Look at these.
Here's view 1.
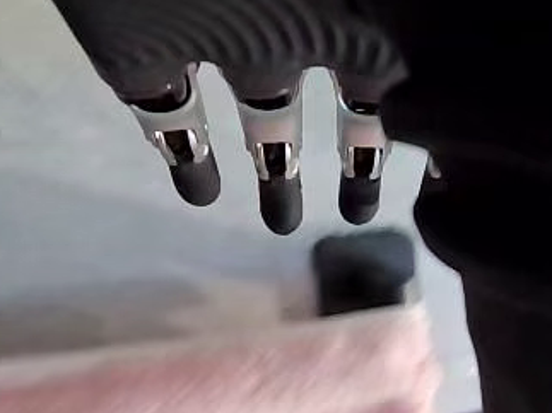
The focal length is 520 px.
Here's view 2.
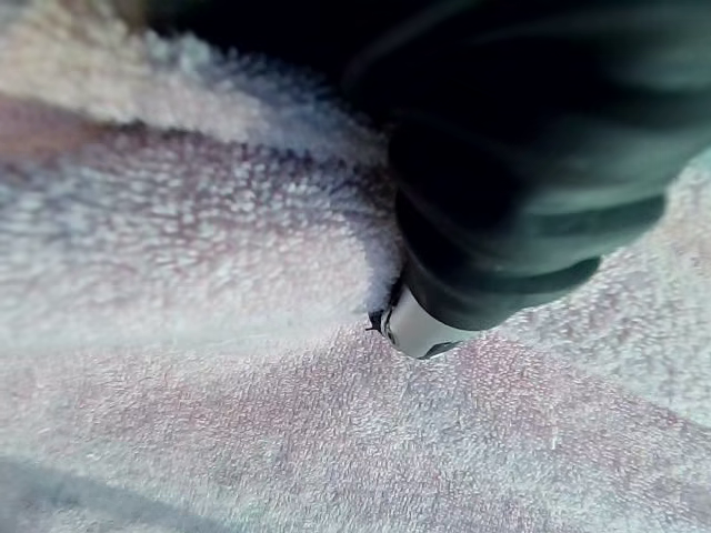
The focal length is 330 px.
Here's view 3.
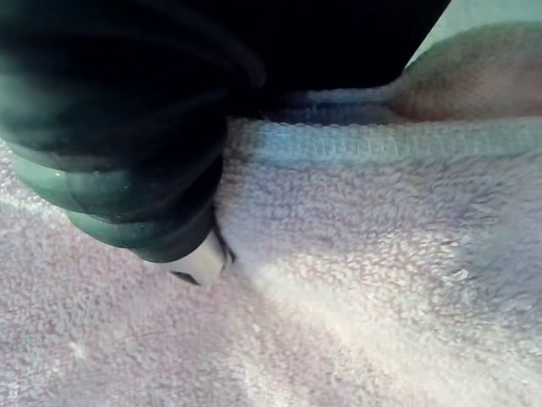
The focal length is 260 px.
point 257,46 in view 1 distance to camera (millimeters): 85
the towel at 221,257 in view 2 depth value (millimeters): 82
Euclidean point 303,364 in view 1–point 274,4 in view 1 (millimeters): 163
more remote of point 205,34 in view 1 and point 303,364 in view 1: point 303,364 in view 1
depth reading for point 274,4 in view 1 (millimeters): 75
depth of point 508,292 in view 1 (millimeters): 60
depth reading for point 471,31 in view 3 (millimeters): 79
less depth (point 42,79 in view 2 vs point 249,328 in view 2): point 42,79 in view 2
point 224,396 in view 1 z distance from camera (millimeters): 205
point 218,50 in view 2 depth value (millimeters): 65
